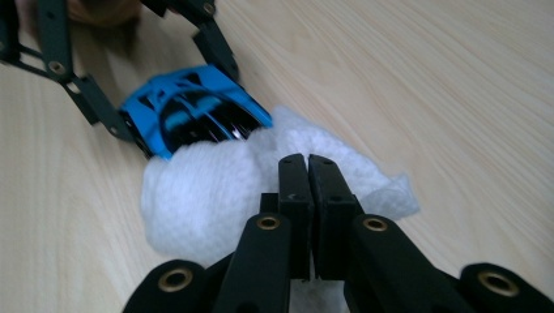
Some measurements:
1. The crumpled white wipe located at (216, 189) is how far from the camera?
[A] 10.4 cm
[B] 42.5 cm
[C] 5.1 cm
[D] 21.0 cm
[A] 10.4 cm
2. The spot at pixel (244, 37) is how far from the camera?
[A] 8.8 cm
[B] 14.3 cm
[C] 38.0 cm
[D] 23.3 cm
[D] 23.3 cm
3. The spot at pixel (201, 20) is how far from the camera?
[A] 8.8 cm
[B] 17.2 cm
[B] 17.2 cm
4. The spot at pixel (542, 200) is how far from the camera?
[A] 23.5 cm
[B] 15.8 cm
[B] 15.8 cm
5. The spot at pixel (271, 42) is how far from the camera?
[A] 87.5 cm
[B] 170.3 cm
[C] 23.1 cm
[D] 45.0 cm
[C] 23.1 cm
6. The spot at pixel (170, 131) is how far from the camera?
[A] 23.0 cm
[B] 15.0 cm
[B] 15.0 cm
